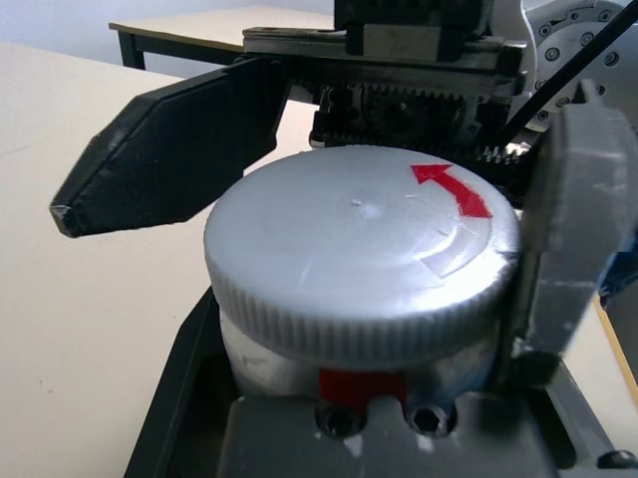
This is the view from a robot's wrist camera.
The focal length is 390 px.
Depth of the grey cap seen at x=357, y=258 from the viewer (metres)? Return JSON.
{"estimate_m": 0.066}
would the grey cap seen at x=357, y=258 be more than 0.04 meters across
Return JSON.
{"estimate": true}
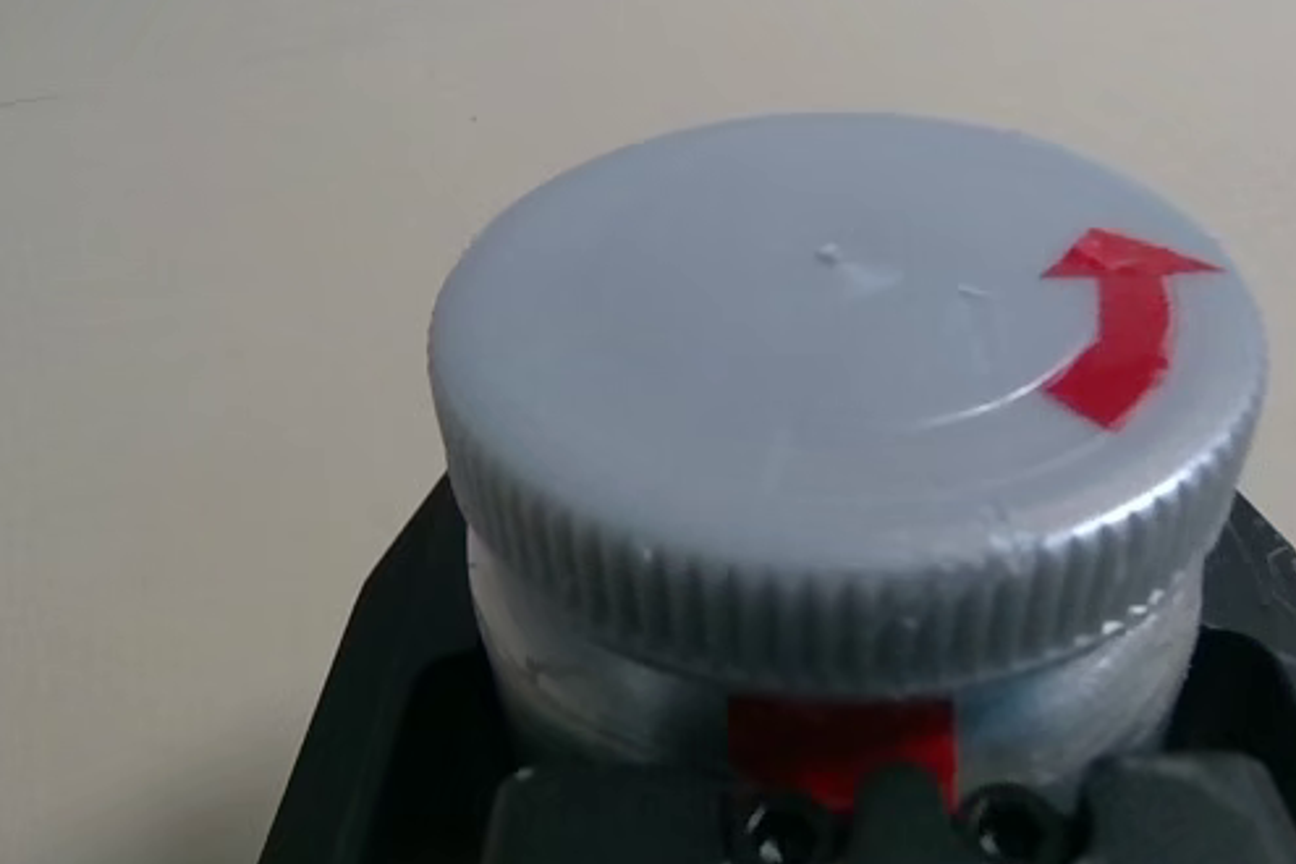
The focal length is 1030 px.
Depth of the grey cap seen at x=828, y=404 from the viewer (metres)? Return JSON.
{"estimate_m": 0.066}
